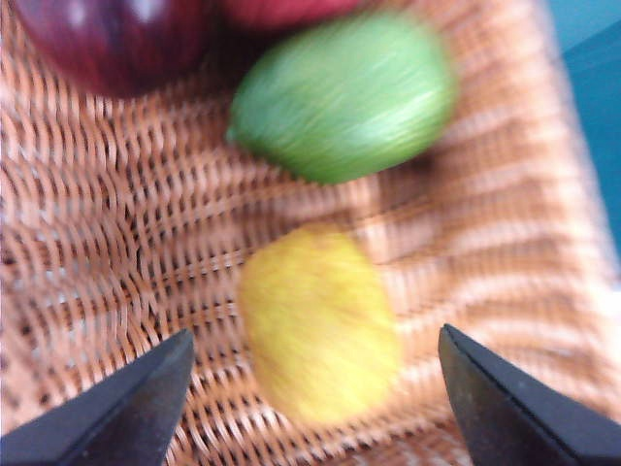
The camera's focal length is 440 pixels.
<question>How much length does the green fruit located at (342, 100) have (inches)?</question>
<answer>3.3 in.</answer>
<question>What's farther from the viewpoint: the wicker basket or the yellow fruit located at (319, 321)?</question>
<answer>The wicker basket.</answer>
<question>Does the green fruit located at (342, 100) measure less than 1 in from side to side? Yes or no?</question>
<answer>No.</answer>
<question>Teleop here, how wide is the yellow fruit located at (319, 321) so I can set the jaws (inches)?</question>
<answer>2.1 in.</answer>
